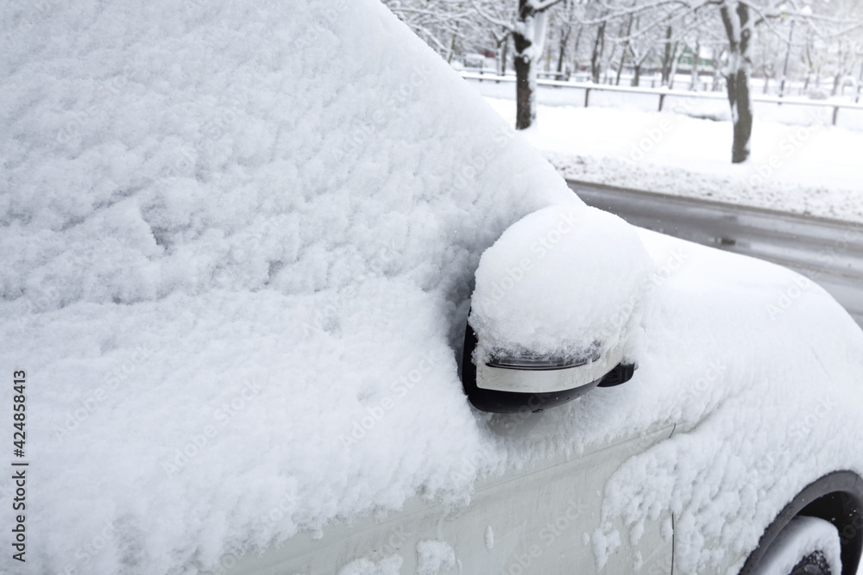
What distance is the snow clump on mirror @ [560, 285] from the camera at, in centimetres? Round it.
That's 116 cm.

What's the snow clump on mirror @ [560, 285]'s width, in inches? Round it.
9 in or so.

